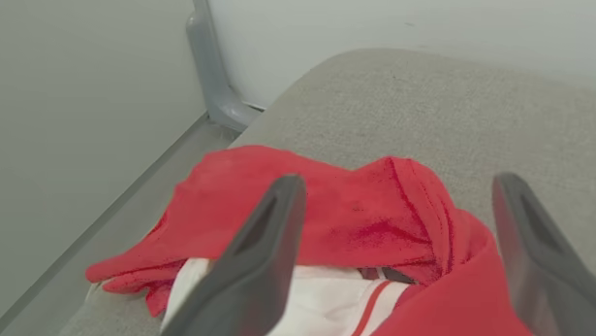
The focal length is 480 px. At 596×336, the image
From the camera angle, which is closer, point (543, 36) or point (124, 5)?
point (543, 36)

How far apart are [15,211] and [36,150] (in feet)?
0.255

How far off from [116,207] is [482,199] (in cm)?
64.8

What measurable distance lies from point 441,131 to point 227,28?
55.7cm

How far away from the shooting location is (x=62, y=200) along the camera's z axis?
0.708 metres

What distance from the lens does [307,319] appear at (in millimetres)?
218

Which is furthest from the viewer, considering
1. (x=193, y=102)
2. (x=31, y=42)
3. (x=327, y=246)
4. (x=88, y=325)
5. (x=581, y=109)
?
(x=193, y=102)

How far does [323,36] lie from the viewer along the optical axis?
2.345ft

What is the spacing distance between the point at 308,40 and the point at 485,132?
0.445 m

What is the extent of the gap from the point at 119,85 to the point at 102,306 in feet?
1.584

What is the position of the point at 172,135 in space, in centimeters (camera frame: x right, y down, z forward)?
(-20.0, -5.4, 84.0)

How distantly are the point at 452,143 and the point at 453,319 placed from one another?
18.3 centimetres

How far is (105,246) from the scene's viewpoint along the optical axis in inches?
31.13

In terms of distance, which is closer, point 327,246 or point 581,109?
point 327,246

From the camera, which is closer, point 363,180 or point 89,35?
point 363,180

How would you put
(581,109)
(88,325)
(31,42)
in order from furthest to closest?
1. (31,42)
2. (581,109)
3. (88,325)

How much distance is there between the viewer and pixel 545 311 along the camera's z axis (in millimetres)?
67

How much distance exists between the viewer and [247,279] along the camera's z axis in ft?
0.266

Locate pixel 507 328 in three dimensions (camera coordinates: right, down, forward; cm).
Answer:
(8.7, 6.9, 18.9)

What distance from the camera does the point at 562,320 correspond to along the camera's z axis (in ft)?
0.203

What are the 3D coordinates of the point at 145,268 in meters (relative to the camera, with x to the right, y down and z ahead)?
(-0.082, 0.056, 0.290)

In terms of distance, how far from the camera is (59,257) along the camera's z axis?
0.736 meters

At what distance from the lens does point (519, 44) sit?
538 millimetres
